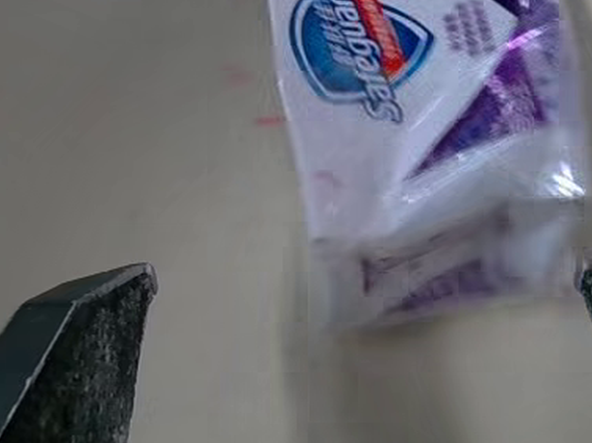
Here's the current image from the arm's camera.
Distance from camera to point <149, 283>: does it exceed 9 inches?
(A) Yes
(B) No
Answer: (B)
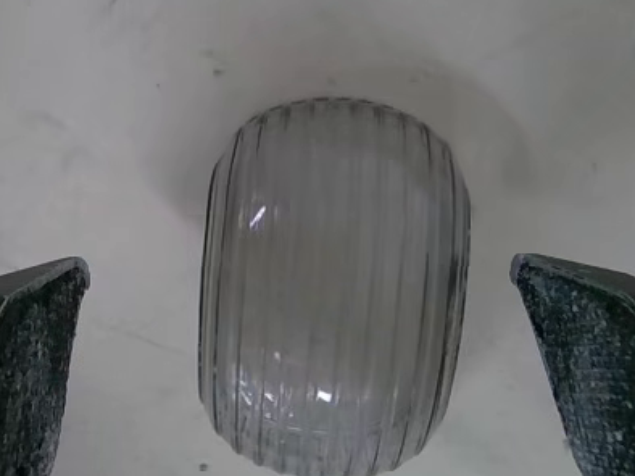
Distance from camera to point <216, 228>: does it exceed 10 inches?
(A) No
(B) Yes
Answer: (A)
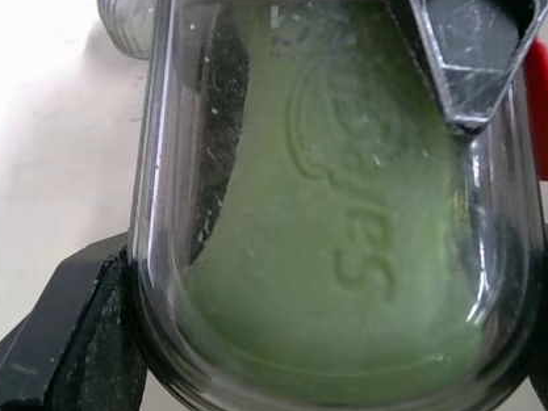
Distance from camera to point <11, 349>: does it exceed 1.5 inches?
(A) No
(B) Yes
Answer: (B)
